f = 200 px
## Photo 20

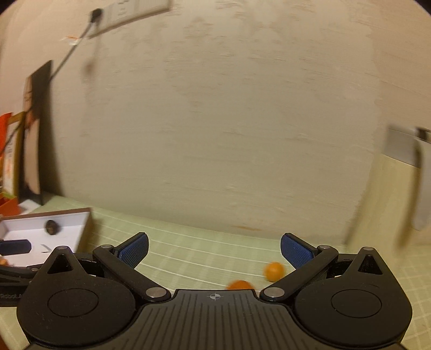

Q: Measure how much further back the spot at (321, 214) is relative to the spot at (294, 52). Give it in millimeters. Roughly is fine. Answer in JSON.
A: {"answer_mm": 93}
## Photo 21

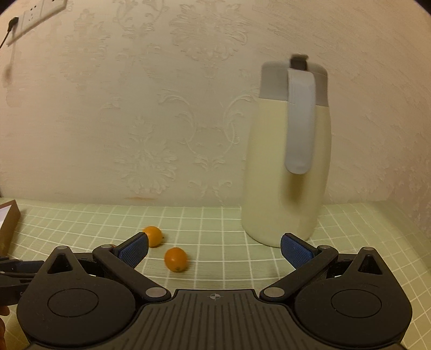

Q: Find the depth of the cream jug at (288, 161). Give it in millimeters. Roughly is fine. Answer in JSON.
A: {"answer_mm": 188}
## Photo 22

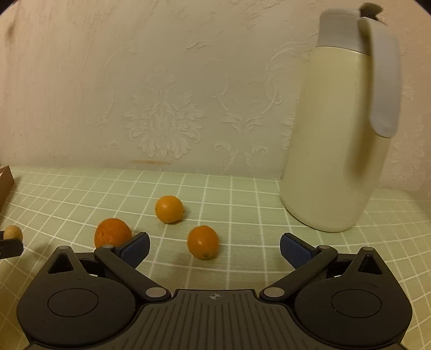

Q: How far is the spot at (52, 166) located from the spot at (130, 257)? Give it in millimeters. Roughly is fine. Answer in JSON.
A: {"answer_mm": 407}
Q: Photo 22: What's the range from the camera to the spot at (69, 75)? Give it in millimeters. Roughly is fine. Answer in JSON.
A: {"answer_mm": 263}
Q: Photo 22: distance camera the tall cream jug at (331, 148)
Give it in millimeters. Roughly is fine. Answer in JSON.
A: {"answer_mm": 177}
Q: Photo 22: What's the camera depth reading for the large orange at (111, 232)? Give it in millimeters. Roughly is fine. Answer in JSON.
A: {"answer_mm": 175}
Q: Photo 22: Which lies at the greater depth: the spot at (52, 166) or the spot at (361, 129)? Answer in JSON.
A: {"answer": "spot at (52, 166)"}
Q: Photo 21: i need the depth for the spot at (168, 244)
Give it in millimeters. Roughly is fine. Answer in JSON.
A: {"answer_mm": 307}
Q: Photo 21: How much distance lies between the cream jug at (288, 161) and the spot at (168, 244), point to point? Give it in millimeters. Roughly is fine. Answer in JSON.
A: {"answer_mm": 221}
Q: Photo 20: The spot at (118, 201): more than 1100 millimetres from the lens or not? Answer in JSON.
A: {"answer": false}
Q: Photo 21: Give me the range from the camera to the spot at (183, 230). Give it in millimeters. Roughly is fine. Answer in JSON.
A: {"answer_mm": 338}
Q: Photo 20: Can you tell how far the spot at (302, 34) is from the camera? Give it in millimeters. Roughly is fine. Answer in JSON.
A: {"answer_mm": 264}
